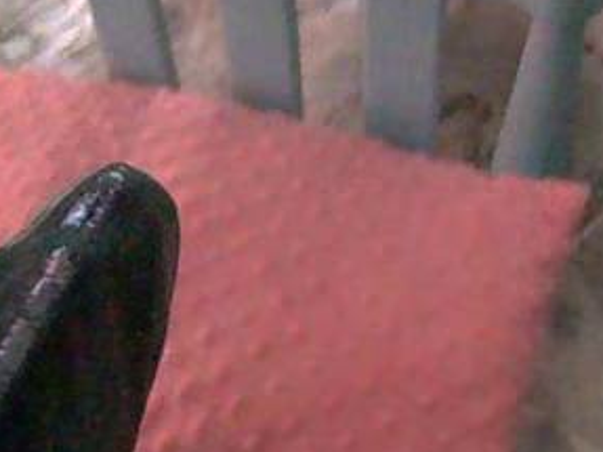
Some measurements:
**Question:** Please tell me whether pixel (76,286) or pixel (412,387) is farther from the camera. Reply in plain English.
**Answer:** I'd go with pixel (412,387).

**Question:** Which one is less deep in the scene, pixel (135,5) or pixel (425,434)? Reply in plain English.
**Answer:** Pixel (425,434) is nearer the lens.

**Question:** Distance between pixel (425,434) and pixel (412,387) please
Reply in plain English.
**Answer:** 22 mm or so.

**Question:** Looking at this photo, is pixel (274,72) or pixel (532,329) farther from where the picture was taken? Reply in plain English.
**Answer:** Pixel (274,72) is further away.

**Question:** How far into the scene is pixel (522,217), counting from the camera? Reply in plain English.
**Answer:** Estimated at 475 mm.

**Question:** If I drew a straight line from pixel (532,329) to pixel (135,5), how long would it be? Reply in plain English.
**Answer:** I'd say 312 mm.

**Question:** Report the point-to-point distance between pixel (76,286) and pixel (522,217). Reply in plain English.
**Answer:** ~425 mm

